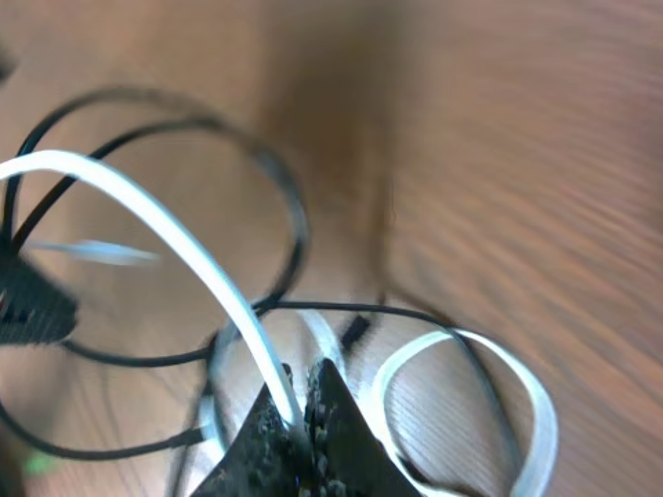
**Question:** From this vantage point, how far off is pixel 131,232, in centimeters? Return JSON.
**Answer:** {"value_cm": 39.5}

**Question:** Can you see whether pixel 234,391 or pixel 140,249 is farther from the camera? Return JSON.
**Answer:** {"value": "pixel 140,249"}

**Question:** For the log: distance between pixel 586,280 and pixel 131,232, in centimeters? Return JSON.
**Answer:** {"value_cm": 35.1}

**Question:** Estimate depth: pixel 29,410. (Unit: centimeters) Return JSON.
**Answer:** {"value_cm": 40.5}

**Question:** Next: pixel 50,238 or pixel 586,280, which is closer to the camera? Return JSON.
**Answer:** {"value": "pixel 586,280"}

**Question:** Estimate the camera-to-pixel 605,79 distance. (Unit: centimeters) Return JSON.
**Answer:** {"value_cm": 26.8}

